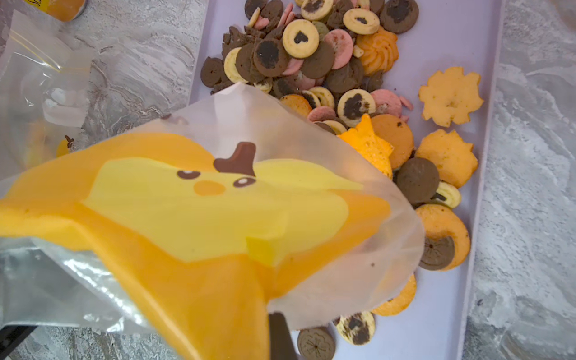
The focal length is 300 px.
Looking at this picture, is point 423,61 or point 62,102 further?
point 62,102

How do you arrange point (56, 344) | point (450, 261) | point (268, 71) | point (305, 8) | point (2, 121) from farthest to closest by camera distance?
point (56, 344)
point (2, 121)
point (305, 8)
point (268, 71)
point (450, 261)

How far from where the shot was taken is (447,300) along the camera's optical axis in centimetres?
24.4

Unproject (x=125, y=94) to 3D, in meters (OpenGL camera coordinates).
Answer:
(-0.203, 0.100, -0.358)

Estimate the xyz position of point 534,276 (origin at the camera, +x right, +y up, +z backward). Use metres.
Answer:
(0.171, -0.062, -0.233)

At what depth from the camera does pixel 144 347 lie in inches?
12.71

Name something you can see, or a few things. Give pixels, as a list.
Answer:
- ziploc bag (185, 212)

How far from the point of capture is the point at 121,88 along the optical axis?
0.360m

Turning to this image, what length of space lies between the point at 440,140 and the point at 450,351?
14.4 centimetres

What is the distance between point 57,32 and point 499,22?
53.3cm

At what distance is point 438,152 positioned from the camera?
23.6cm

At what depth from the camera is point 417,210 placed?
0.775ft

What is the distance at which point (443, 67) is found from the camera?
25.4 centimetres

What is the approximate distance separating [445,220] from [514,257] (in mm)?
55

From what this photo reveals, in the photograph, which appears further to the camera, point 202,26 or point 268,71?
point 202,26

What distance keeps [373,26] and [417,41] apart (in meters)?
0.041

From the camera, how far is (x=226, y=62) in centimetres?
26.7

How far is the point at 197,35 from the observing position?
13.09 inches
